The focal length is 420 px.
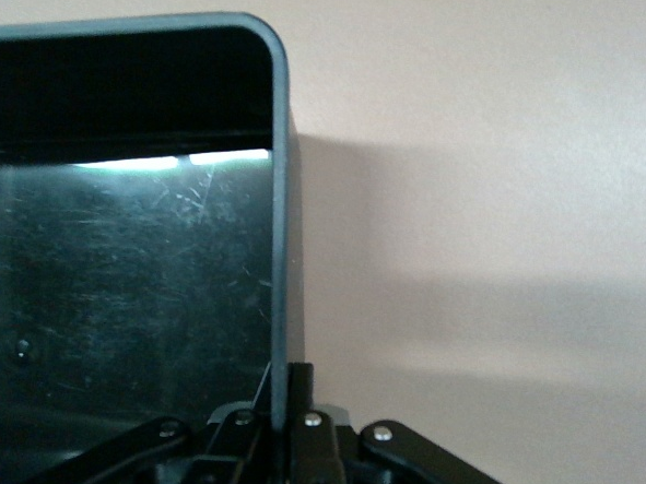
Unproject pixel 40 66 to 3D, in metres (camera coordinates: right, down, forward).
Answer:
(-0.088, -0.055, 0.130)

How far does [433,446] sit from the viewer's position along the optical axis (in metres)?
0.107

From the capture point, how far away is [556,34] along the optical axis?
0.621 ft

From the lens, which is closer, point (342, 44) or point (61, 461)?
point (342, 44)

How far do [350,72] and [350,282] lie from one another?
0.099m

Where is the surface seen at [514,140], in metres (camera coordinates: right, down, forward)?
(0.088, -0.047, 0.194)

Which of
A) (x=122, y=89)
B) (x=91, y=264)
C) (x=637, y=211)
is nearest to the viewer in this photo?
(x=122, y=89)

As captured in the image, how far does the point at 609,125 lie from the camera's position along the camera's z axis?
0.190 m

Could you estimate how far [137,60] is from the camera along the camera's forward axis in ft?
0.420

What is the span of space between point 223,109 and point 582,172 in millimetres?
162

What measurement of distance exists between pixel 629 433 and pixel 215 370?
0.198 m

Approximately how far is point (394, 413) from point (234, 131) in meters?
0.156

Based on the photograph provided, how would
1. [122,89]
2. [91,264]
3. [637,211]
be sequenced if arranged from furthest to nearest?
[91,264], [637,211], [122,89]

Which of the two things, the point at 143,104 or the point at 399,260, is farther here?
the point at 399,260

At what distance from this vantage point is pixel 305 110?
0.200 m

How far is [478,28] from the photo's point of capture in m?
0.192

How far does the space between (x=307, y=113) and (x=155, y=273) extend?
109 millimetres

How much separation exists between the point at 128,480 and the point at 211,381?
116mm

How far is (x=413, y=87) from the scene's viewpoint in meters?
0.195

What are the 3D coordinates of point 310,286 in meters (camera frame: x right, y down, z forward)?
(-0.006, 0.022, 0.205)

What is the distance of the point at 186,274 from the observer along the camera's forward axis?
21.0 centimetres

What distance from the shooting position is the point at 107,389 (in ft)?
0.710
